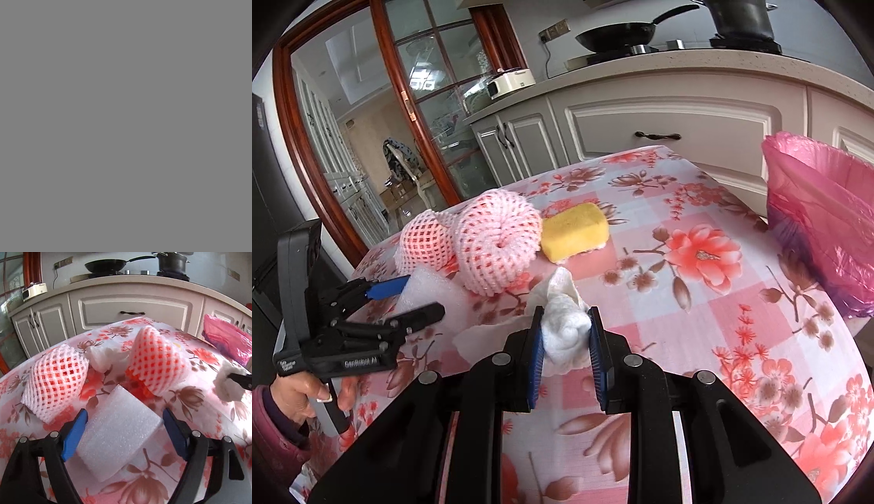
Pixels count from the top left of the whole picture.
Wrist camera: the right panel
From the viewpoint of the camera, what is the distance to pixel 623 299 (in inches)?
7.24

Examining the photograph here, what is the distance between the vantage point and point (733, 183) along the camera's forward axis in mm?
441

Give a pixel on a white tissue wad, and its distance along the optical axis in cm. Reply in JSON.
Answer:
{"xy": [563, 337], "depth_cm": 10.2}

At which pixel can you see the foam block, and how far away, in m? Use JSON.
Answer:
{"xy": [423, 287], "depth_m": 0.204}

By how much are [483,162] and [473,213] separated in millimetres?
1571

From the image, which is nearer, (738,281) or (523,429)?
(523,429)

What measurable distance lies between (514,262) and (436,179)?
1.446 meters

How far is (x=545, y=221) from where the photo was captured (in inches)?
9.51

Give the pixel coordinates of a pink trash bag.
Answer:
(827, 217)

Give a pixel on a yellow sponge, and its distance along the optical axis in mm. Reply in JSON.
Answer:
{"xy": [574, 231], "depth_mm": 222}

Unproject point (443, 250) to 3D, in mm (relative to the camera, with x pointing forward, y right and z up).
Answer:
(277, -154, 8)

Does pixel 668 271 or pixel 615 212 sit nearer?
pixel 668 271

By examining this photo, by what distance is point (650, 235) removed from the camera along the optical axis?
232mm

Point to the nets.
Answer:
(497, 245)

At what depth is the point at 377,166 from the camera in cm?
386.2

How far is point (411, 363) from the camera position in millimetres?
189

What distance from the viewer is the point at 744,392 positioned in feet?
0.321

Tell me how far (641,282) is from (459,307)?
0.575ft

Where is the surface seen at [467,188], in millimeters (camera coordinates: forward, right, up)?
(1537, -683, 476)

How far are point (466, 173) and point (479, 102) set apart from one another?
525 mm

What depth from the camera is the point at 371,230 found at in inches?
69.75

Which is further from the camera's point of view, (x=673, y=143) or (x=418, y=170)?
(x=418, y=170)
